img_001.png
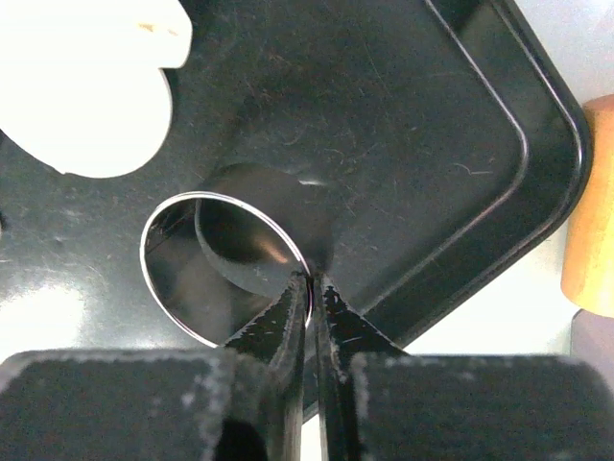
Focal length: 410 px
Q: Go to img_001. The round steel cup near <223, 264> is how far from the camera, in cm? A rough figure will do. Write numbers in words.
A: eighteen centimetres
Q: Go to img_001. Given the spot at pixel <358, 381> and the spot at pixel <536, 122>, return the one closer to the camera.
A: the spot at pixel <358, 381>
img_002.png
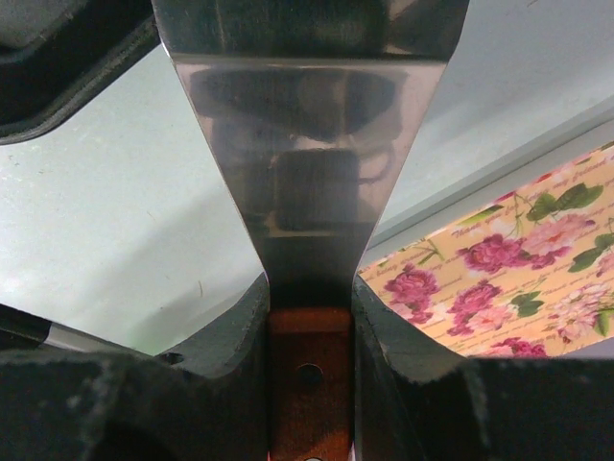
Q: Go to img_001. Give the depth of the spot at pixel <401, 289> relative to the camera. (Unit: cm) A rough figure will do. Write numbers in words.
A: twenty-one centimetres
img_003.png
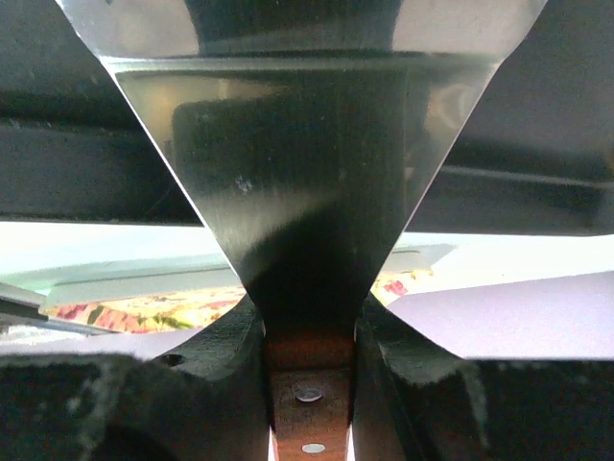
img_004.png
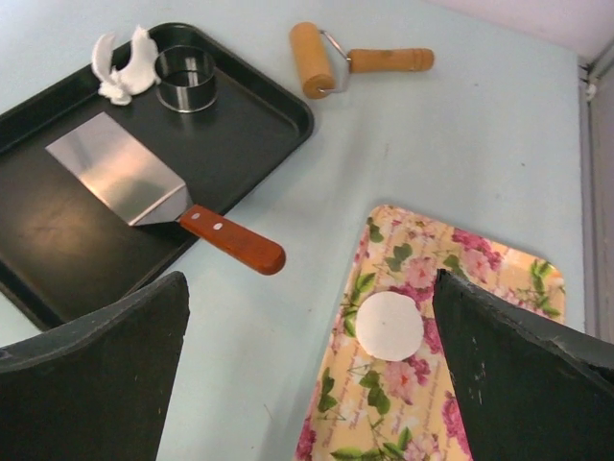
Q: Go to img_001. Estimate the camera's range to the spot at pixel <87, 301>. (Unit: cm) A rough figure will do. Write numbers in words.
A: twenty centimetres
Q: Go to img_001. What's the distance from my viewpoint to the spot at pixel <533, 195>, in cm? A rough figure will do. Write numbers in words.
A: nineteen centimetres
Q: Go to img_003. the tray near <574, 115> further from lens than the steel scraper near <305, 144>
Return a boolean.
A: true
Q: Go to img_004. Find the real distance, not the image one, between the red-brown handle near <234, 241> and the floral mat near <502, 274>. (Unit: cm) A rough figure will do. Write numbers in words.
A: twenty-eight centimetres
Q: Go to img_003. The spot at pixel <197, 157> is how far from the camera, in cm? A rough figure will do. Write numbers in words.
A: seven centimetres
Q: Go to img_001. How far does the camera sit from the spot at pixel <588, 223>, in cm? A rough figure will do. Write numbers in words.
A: eighteen centimetres
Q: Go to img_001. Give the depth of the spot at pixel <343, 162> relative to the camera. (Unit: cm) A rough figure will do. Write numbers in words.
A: eighteen centimetres
